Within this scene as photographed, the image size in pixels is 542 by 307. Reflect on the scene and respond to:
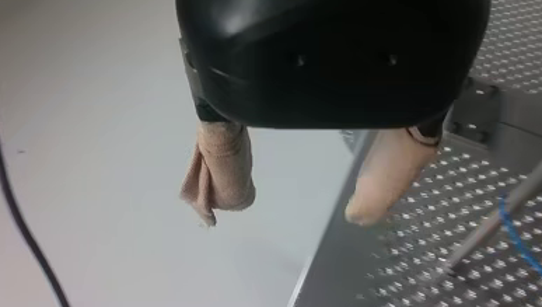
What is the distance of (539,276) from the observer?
36.7 cm

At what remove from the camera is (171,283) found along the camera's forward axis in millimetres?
347

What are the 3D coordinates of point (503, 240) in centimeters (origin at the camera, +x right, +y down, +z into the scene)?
(21.5, 8.0, 38.6)

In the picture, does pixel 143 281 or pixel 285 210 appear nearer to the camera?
pixel 143 281

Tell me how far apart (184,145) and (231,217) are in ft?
0.32

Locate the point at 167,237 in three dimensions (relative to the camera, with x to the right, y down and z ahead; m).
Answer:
(-0.090, 0.073, 0.371)

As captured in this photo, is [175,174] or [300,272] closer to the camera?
[300,272]

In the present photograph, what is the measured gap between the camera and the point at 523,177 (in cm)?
43.1

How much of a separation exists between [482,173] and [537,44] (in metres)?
0.25

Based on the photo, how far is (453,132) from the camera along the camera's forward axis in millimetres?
455

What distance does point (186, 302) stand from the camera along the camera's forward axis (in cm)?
33.8

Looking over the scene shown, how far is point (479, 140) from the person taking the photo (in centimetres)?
45.0

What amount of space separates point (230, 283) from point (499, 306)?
0.23 m

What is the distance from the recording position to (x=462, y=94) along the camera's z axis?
0.49 metres

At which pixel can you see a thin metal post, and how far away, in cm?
(500, 215), 29.0 cm

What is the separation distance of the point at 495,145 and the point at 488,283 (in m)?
0.16

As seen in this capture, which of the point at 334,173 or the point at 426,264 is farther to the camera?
the point at 334,173

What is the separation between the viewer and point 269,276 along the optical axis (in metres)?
0.35
